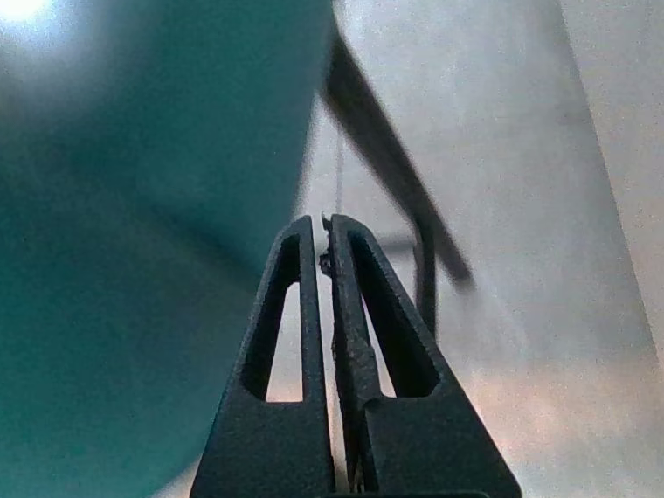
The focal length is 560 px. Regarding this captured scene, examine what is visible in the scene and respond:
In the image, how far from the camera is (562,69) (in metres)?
0.886

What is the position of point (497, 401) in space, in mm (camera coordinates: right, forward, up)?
(190, 671, -177)

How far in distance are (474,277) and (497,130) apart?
0.248 m

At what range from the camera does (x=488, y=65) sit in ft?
3.082

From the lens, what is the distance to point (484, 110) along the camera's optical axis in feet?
2.947

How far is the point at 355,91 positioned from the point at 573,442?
0.448 m

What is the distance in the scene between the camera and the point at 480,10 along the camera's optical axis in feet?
3.309

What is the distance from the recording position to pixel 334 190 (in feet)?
2.992

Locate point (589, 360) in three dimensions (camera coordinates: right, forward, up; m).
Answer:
(0.287, 0.660, -0.126)

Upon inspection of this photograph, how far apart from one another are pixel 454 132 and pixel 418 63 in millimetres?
179

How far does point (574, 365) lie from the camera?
0.663m

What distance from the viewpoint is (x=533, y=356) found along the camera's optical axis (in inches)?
26.90

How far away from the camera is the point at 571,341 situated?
0.679 m

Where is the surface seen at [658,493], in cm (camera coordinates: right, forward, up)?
(31.7, 57.7, -23.9)

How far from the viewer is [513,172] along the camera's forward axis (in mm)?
822

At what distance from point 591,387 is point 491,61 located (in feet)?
1.789
